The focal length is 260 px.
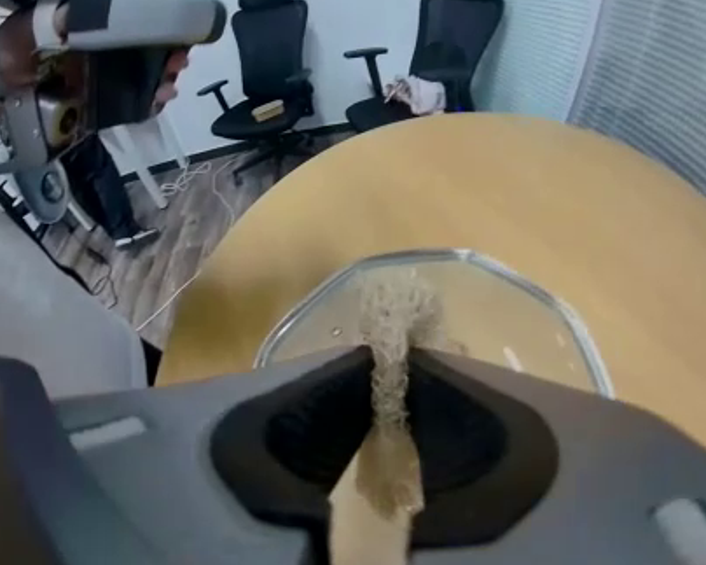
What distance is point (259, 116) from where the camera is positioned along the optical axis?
46.07 inches

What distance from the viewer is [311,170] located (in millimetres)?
397

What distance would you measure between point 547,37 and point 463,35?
1.416 ft

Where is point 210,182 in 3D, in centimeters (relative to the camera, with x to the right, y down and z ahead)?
(-100.5, -63.7, 165.7)

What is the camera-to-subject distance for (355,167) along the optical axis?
390mm

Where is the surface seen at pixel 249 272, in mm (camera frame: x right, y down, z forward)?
(-119, -9, 302)

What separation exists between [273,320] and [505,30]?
53.57 inches

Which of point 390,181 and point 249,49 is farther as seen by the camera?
point 249,49

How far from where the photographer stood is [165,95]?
133mm

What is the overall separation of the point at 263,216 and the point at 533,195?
1.292 feet

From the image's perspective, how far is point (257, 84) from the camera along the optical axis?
1.32m

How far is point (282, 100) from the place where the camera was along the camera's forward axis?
4.203 ft

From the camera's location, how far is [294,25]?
1047 mm

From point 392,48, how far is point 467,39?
73.7cm

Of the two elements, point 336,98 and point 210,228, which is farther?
point 336,98

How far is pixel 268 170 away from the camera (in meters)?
1.65

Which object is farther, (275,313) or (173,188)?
(173,188)
